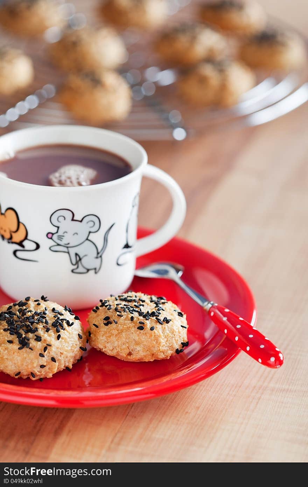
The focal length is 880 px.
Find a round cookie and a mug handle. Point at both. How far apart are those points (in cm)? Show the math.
Round cookie: pixel (138, 327), depth ≈ 47.8 cm
Mug handle: pixel (173, 218), depth ≈ 56.0 cm
Difference across the image ≈ 6.5 cm
Depth difference = 56.0 - 47.8 = 8.2 cm
Total distance = √(difference across the image² + depth difference²) = √(6.5² + 8.2²) = 10.5 cm
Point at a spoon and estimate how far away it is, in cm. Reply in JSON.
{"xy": [221, 317], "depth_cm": 49.8}
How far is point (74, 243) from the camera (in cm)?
50.8
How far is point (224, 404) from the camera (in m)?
0.480
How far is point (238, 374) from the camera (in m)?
0.501
